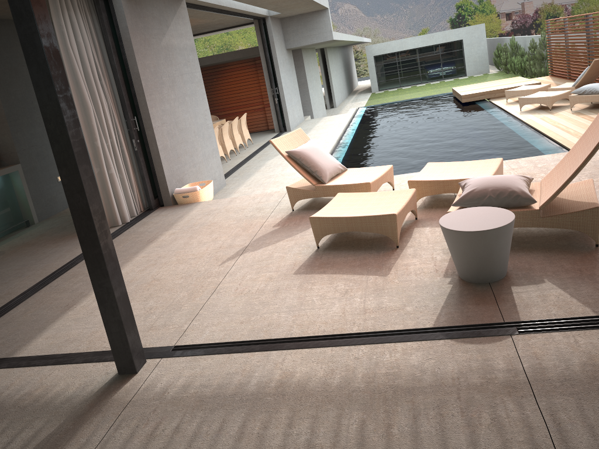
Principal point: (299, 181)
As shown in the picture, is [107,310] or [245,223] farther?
[245,223]

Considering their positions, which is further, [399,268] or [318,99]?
[318,99]

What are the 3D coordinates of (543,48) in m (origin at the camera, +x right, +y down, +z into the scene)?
(9.36, -5.09, 19.87)

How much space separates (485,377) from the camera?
7.91 feet

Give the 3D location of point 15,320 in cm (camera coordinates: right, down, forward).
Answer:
(-231, 113, 420)

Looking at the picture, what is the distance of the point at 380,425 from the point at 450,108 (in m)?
12.3

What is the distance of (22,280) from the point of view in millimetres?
5088

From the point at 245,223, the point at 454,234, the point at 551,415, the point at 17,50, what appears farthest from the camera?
the point at 17,50

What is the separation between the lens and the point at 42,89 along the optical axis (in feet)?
8.71

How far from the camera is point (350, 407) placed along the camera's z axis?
238cm

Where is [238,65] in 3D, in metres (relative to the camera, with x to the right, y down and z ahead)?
(-2.27, -4.36, 19.42)

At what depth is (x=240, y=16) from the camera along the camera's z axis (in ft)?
41.4

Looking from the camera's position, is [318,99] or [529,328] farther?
[318,99]

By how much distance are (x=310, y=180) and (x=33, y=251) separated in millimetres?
3400

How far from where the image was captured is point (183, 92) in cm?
804

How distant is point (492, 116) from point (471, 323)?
360 inches

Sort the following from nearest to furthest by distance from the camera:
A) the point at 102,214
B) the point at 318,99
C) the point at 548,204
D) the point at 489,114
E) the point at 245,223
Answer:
the point at 102,214 < the point at 548,204 < the point at 245,223 < the point at 489,114 < the point at 318,99

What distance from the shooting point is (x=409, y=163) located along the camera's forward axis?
8318mm

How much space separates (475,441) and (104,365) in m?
2.21

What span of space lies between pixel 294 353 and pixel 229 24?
13.1 meters

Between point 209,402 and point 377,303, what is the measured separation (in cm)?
124

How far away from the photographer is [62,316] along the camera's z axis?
13.4ft

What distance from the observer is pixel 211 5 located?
33.3ft
